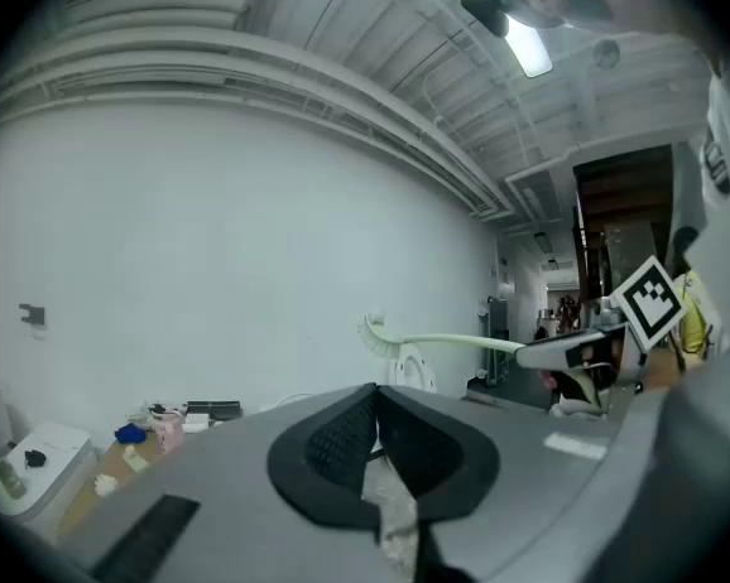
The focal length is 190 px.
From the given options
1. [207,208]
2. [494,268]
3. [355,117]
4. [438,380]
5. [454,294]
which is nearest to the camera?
[207,208]

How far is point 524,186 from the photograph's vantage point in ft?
5.40

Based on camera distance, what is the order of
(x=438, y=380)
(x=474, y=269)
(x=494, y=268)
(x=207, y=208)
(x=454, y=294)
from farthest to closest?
(x=494, y=268)
(x=474, y=269)
(x=454, y=294)
(x=438, y=380)
(x=207, y=208)

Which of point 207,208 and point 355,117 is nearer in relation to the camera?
point 207,208

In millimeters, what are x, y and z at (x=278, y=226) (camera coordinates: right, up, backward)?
(-525, 394, -1068)

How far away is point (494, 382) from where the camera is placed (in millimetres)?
1888

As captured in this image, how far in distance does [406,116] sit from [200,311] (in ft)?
5.90

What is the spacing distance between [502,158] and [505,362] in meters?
2.54

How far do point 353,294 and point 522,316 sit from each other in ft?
12.84

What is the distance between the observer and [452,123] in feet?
4.41

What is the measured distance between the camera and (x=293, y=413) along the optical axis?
0.243ft

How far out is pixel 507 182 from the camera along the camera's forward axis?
164.3 cm

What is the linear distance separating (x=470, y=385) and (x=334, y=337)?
6.203 ft

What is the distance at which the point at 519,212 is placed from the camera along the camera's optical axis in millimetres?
2242

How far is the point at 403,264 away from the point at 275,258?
3.239ft

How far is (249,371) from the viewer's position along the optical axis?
919 mm

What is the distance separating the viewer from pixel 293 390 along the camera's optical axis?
40.59 inches

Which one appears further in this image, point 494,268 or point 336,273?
point 494,268

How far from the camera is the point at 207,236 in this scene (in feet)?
2.82

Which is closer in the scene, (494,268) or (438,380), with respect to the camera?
(438,380)

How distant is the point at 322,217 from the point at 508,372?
3.00 meters

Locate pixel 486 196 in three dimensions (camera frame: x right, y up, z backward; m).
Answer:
(1.456, 1.150, -1.906)

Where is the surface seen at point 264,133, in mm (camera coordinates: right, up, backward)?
(-712, 1115, -1023)
